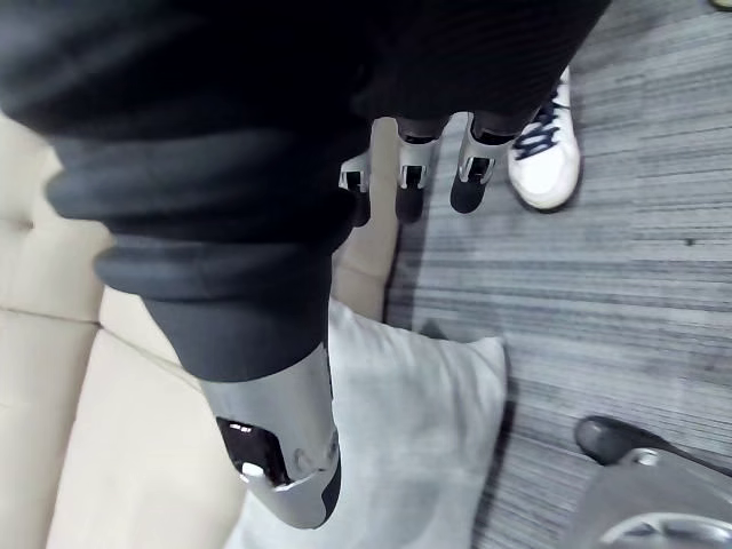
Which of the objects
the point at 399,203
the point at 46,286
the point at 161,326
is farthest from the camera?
the point at 46,286

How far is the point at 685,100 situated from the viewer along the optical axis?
47.9 centimetres

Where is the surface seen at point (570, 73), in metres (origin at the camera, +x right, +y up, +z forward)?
(0.354, 0.356, 0.581)

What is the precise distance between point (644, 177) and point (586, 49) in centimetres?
25.2

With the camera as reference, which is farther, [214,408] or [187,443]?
[187,443]

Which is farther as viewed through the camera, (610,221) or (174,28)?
(610,221)

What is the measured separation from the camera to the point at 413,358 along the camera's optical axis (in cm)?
41.8

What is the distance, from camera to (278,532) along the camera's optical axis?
1.136ft

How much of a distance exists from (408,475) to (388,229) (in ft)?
1.25

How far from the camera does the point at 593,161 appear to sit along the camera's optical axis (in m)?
0.54

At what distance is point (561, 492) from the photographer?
0.48 m

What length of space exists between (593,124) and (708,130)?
142 millimetres

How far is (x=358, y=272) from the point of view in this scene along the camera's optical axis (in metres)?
0.56

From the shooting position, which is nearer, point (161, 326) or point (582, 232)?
point (161, 326)

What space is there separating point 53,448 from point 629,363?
42.70 inches

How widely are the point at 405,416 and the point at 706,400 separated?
1.204 ft

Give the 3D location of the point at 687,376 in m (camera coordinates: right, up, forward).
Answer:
(0.412, -0.111, 0.432)

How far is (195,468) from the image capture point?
0.42 m

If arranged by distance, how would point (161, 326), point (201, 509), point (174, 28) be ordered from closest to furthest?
point (174, 28) < point (161, 326) < point (201, 509)

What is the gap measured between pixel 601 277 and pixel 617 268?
0.02 meters

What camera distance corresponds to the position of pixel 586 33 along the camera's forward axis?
7.0 cm

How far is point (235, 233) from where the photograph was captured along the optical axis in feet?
0.17

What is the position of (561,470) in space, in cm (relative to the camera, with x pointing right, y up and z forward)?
(28.1, -25.2, 48.3)
